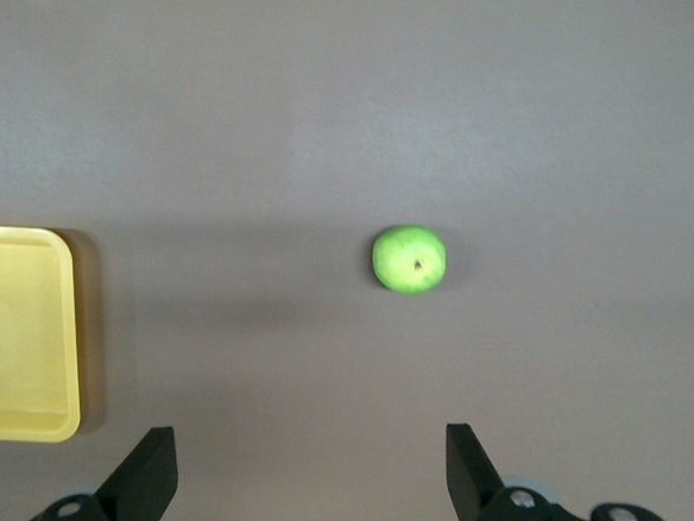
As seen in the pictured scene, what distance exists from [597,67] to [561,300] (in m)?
0.263

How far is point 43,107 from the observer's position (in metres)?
0.518

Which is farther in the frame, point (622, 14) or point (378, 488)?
point (378, 488)

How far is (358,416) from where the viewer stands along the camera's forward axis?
22.75 inches

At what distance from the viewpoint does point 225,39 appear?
0.503 meters

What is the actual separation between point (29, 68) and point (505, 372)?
65.9 centimetres

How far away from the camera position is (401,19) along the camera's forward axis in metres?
0.498

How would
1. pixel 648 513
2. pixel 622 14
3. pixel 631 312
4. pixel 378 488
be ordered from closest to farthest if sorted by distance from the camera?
pixel 648 513 → pixel 622 14 → pixel 631 312 → pixel 378 488

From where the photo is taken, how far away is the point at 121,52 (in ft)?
1.662

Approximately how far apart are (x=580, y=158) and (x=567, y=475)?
39.8 centimetres

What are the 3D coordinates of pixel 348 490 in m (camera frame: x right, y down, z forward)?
(0.002, 0.301, 0.596)

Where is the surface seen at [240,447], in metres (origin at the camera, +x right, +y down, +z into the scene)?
(-0.137, 0.242, 0.587)

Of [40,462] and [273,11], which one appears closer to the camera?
[273,11]

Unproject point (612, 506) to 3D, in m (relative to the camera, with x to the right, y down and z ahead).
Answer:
(0.058, 0.054, 0.100)

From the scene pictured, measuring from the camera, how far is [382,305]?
0.553 m

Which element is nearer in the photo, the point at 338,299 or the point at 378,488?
the point at 338,299

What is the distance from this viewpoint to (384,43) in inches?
19.77

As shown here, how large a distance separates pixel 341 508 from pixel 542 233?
1.421ft

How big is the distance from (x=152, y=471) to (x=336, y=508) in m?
0.544

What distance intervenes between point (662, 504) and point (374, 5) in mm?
710

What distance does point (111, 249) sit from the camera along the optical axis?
54.4 centimetres

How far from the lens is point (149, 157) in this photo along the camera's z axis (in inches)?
20.71

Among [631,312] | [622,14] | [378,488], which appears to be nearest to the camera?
[622,14]
